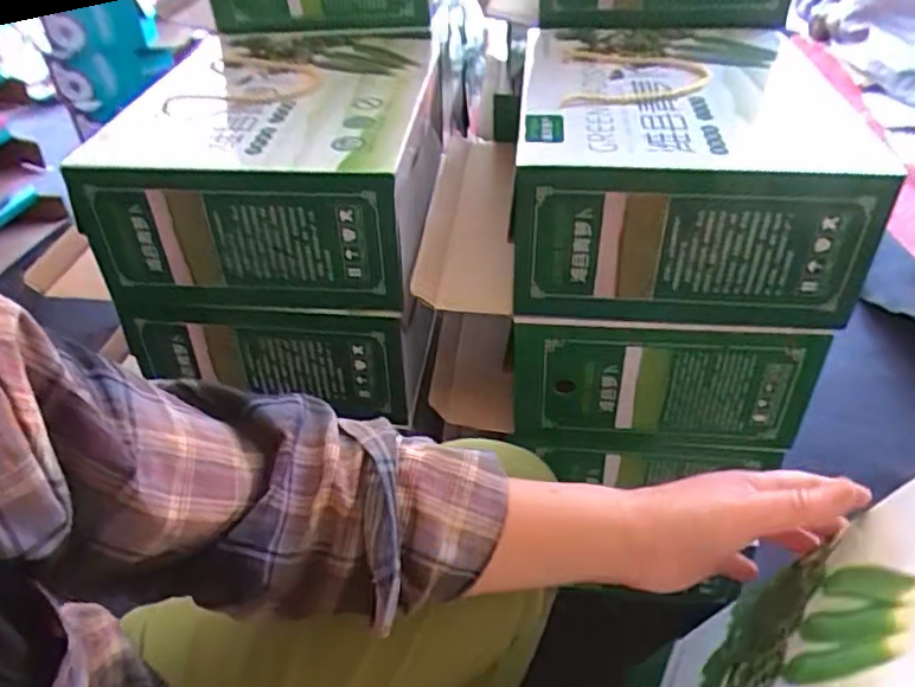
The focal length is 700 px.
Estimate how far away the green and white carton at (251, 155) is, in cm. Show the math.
Opposite edges: (59, 167), (437, 167)
True span ≈ 39.0 cm
Span in the image = 437 - 59 = 378 px
Distance from the camera = focal length * true span / span in the image = 700 * 39.0 / 378 = 72.2 cm
